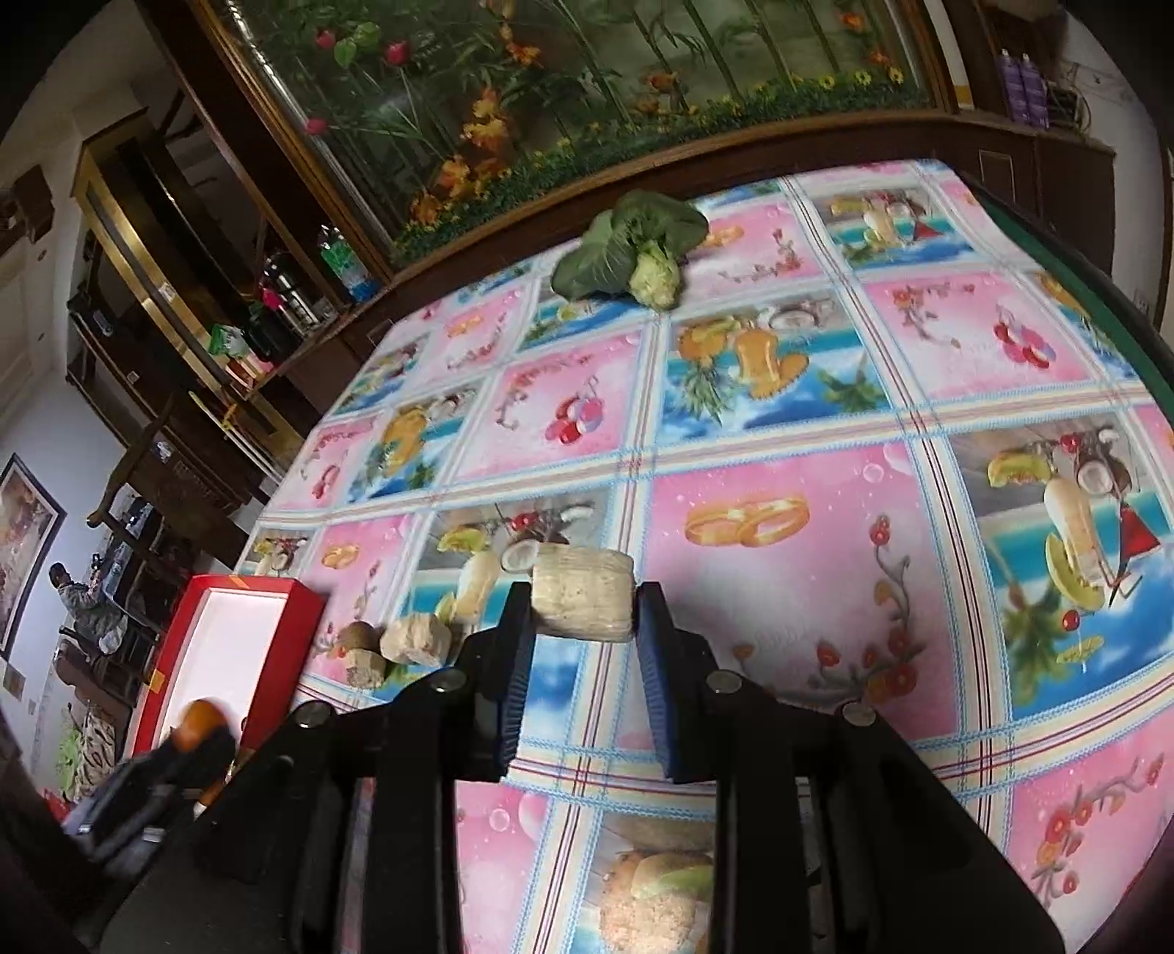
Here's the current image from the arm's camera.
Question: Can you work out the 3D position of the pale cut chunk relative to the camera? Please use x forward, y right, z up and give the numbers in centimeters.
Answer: [11.2, 0.0, -2.8]

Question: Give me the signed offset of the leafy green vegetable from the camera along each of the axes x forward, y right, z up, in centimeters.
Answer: [30.5, 3.7, 17.8]

